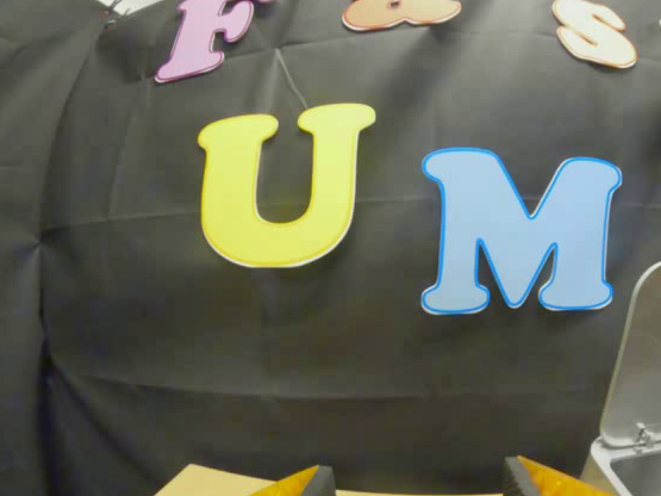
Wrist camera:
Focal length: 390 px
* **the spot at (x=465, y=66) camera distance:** 56 cm
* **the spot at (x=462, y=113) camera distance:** 56 cm
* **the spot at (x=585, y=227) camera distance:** 49 cm
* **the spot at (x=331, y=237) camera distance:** 60 cm
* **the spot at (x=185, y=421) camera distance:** 65 cm
